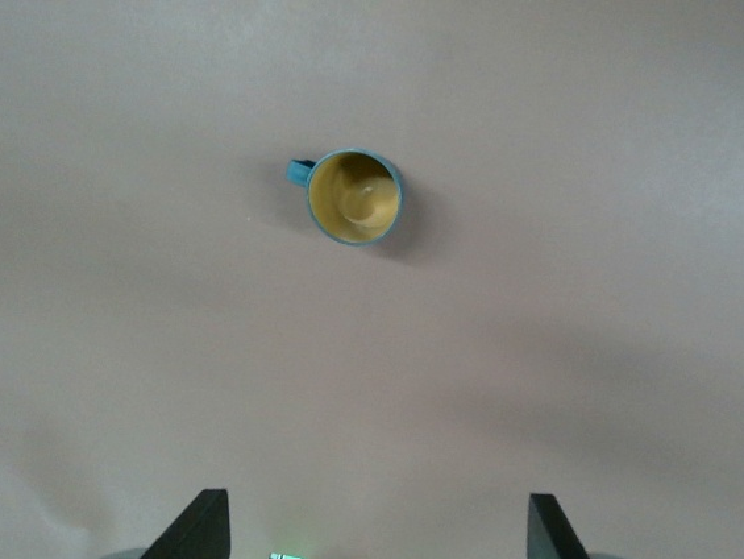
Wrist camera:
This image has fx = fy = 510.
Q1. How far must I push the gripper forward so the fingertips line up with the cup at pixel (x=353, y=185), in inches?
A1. 14.9 inches or so.

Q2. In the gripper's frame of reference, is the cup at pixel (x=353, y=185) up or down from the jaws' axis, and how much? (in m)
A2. You'd move 0.153 metres up.

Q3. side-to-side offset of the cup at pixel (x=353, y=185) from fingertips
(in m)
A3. Best guess: 0.050 metres to the left.

